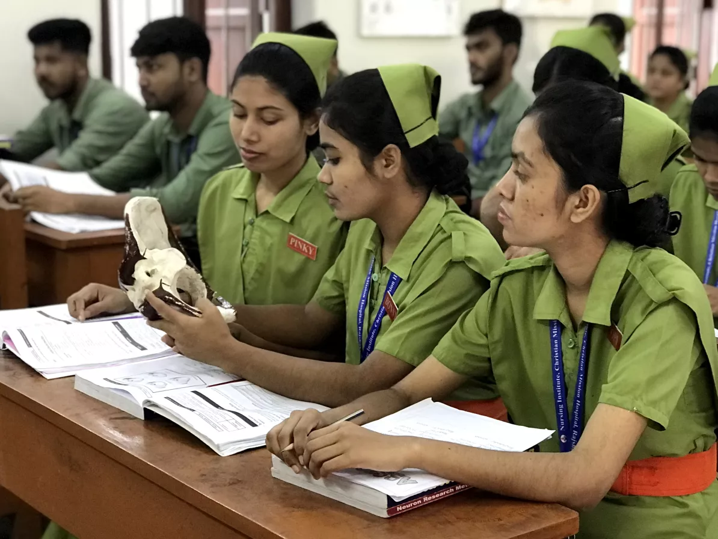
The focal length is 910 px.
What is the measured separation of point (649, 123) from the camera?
1287 mm

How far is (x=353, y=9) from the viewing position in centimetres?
513

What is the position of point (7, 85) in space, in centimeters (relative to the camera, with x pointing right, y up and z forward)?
(-169, 89, 436)

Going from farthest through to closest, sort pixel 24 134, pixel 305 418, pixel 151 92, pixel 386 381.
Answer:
pixel 24 134, pixel 151 92, pixel 386 381, pixel 305 418

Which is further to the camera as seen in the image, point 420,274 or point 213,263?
point 213,263

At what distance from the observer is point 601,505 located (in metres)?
1.34

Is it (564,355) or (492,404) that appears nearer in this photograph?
(564,355)

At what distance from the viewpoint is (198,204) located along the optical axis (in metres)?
3.12

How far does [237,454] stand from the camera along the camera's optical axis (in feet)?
4.20

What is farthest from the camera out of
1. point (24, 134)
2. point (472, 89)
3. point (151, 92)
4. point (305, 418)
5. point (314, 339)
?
point (472, 89)

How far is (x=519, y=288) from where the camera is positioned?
1.44 metres

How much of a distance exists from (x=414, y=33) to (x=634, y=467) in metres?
4.35

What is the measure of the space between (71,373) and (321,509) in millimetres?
697

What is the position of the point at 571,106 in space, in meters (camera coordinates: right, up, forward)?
(0.30, 0.23, 1.30)

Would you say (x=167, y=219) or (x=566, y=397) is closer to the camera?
(x=566, y=397)

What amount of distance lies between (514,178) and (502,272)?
17 cm

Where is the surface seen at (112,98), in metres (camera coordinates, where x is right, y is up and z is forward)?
(-1.12, 0.77, 4.10)

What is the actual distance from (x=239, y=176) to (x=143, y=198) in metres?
0.61

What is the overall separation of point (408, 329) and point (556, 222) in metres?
0.38

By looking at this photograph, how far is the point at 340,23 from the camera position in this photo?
16.8 ft

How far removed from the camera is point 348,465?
3.65ft

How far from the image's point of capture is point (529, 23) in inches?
229

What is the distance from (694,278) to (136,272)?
2.92 feet
